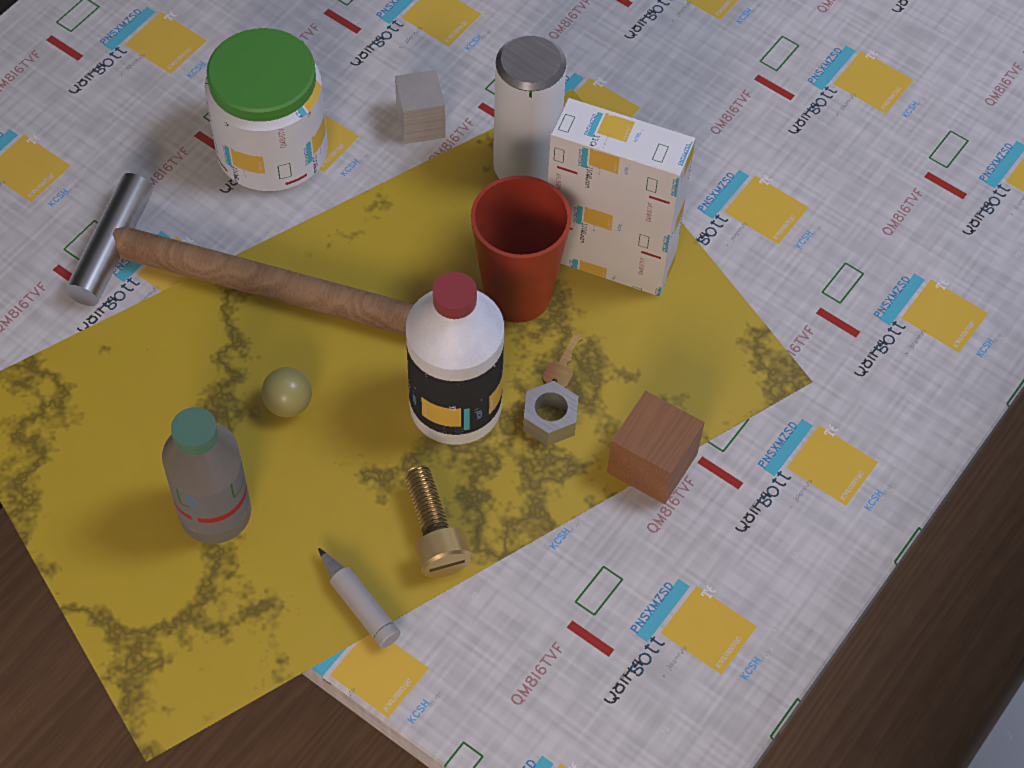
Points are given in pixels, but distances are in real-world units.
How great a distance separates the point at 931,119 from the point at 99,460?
725 millimetres

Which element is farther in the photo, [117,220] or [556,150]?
[117,220]

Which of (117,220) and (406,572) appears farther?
(117,220)

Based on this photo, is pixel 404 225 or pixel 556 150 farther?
pixel 404 225

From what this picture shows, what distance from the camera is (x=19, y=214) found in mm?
1501

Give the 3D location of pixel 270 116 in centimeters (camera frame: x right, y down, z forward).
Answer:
(-18.2, -20.2, 143.6)

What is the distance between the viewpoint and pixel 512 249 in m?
1.46

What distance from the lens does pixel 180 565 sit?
4.434 feet

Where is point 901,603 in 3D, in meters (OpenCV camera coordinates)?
(0.436, 0.246, 2.131)

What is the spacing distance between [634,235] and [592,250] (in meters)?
0.05

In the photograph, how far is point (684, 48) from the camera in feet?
5.25

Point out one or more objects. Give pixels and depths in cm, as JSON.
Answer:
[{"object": "key", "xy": [561, 367], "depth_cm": 143.6}, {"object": "block", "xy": [655, 447], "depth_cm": 135.2}]

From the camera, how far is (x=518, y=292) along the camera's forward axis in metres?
1.41

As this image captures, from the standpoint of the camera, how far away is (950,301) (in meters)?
1.48

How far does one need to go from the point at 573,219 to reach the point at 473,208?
0.287 ft

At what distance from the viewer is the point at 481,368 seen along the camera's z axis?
132.1 centimetres

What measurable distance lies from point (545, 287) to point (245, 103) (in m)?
0.27

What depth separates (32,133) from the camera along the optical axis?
5.057 feet
